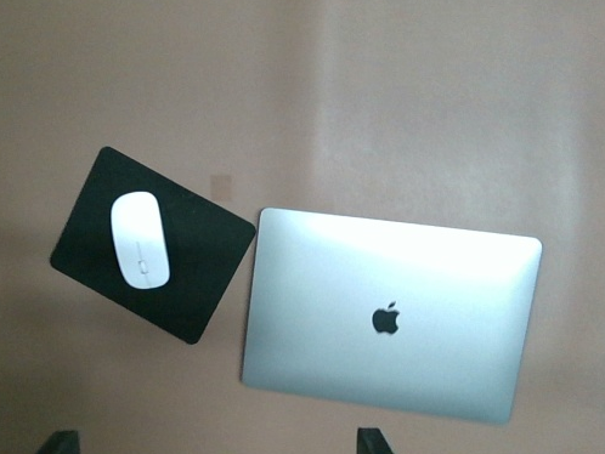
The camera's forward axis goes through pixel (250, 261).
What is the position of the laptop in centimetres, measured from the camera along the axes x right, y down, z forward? [16.2, 6.1, 52.1]
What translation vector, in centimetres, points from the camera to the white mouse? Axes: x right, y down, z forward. [-12.7, -4.1, 53.2]
